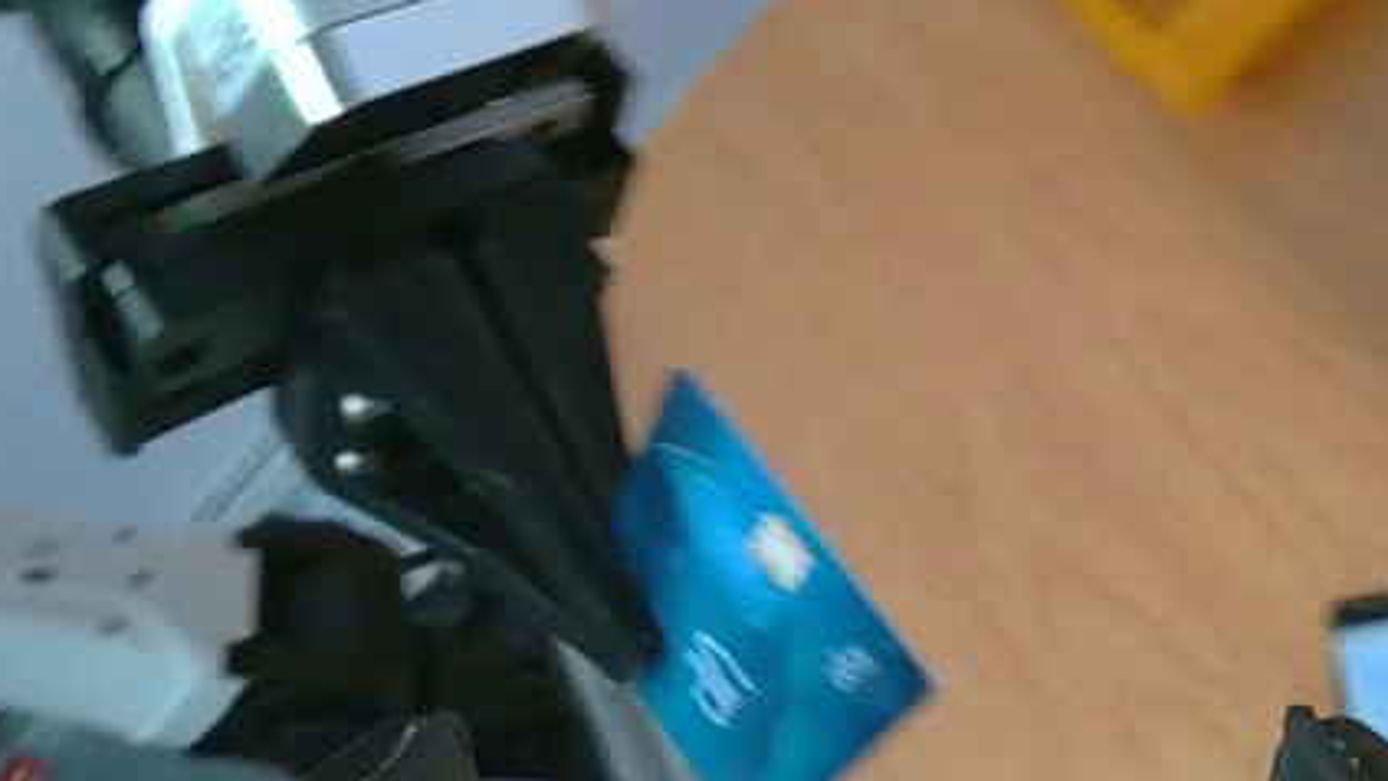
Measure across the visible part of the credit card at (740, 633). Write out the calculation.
Actual span ≈ 5.4 cm
Endpoints: (623, 480), (846, 772)
Span in the image = √((846 − 623)² + (772 − 480)²) = 367 px
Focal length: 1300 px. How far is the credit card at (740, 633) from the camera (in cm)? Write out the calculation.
Distance from the camera = focal length × actual span / span in the image = 1300 × 5.4 / 367 = 19.1 cm
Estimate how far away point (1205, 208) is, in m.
0.470
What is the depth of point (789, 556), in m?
0.172
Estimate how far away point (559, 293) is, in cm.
21.4
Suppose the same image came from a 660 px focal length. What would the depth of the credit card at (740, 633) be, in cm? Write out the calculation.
Distance from the camera = focal length × actual span / span in the image = 660 × 5.4 / 367 = 9.7 cm
